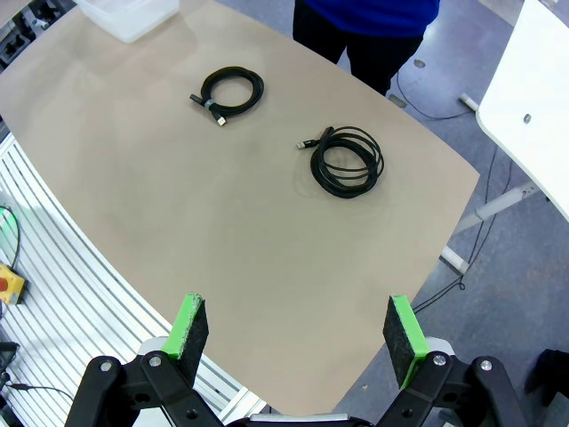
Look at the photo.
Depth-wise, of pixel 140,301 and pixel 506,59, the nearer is pixel 140,301.
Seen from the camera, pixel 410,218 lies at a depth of fifty-six centimetres.
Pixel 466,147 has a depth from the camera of one hundred sixty-four centimetres.
